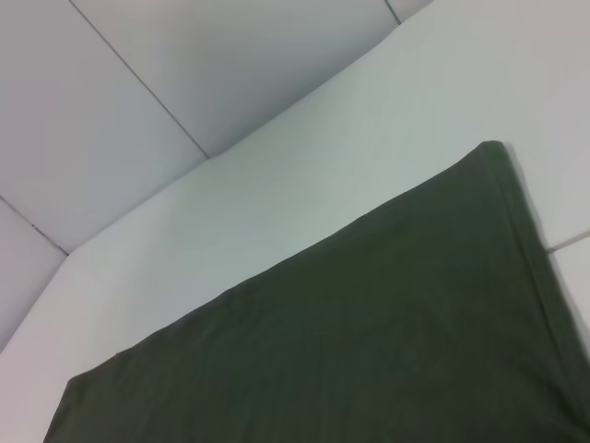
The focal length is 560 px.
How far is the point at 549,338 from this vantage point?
284mm

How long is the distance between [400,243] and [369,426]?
0.510 ft

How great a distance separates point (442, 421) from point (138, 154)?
847 mm

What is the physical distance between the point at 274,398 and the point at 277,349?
0.156 ft

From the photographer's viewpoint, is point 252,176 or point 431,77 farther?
point 252,176

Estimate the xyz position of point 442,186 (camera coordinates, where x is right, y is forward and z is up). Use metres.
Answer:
(0.114, 0.451, 0.029)

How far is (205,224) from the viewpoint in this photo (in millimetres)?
777

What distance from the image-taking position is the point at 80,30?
0.886m

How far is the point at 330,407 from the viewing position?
1.145 feet

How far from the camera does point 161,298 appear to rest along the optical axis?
676mm

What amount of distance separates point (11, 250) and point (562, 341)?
1055 millimetres

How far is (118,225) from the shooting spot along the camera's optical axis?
3.676 ft

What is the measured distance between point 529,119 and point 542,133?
0.027 meters

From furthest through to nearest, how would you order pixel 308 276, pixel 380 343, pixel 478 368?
pixel 308 276 > pixel 380 343 > pixel 478 368

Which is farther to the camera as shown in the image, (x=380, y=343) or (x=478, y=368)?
(x=380, y=343)

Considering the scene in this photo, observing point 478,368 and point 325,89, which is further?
point 325,89

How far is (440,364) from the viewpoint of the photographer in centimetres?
31.5

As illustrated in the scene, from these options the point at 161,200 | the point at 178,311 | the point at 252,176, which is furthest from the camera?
the point at 161,200

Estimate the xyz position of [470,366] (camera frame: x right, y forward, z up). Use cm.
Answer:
(9.0, 30.0, -7.7)

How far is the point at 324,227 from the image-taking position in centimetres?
53.7

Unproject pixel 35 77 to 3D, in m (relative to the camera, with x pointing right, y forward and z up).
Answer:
(-0.443, 0.942, 0.243)

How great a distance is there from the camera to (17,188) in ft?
3.578

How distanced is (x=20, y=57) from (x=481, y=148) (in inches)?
31.24
